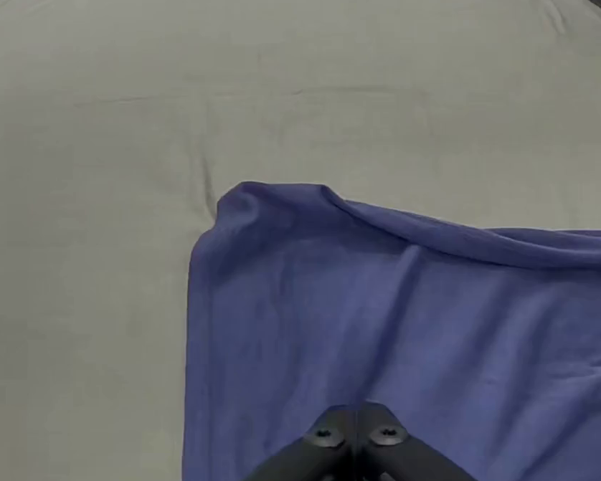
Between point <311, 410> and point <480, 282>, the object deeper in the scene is point <480, 282>.
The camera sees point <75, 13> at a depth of 26 in.
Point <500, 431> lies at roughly 9 in from the camera.
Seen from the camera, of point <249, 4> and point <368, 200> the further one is point <249, 4>.
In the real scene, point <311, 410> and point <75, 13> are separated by 33 in, point to point.
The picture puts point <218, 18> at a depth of 24 in.
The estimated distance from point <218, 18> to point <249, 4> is 3 in.
